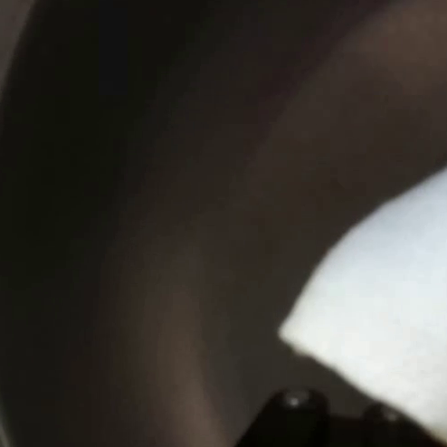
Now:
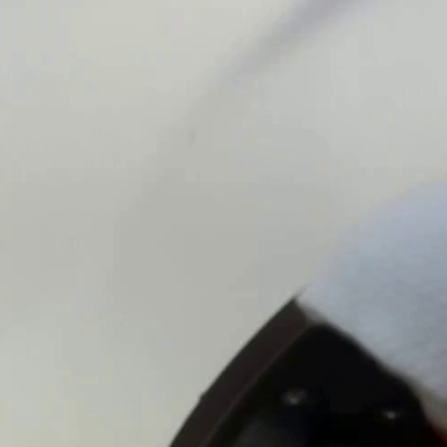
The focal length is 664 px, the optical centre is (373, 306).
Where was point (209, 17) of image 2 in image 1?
out of view
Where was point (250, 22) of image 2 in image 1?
out of view
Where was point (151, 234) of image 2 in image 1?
out of view
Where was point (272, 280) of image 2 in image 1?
out of view
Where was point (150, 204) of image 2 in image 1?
out of view
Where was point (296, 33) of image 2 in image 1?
out of view
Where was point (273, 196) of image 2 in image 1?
out of view
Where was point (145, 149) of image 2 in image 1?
out of view
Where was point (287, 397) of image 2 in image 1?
on the gripper
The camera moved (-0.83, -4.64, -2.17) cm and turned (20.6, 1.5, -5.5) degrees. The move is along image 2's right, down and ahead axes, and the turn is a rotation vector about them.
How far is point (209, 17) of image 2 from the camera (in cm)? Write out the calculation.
Same point in image 1: out of view, so can't triangulate
Estimated depth ≈ 19.0 cm
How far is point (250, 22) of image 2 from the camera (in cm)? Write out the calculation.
Same point in image 1: out of view, so can't triangulate
Estimated depth ≈ 18.6 cm
